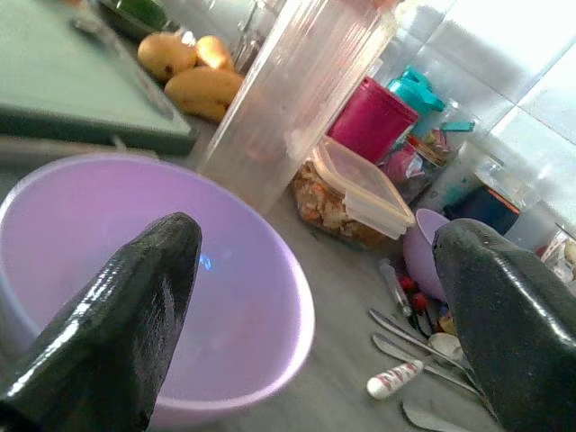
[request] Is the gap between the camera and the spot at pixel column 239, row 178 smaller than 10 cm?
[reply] No
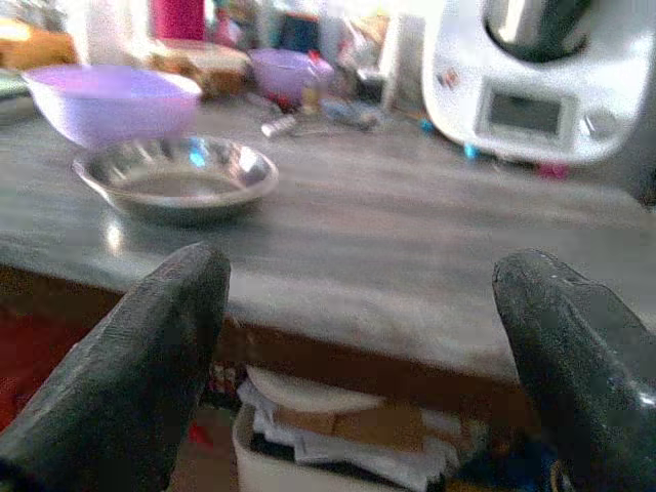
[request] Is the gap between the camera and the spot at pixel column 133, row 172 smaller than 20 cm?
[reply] No
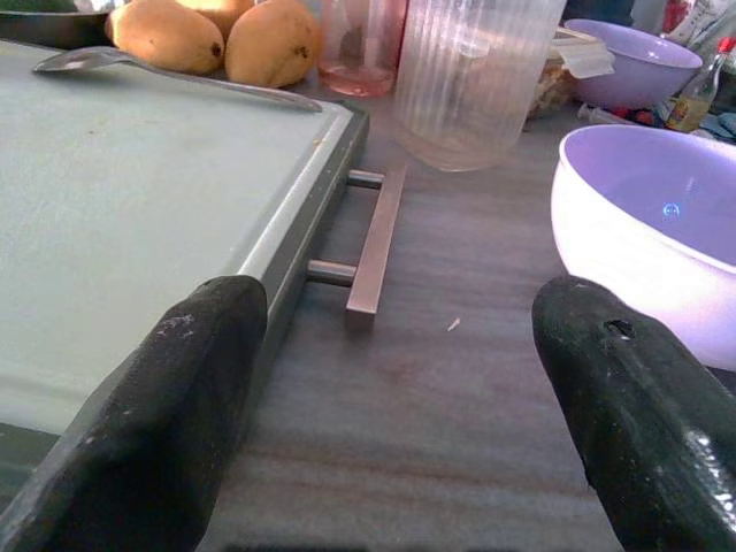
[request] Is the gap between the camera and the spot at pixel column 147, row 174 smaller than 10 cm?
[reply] No
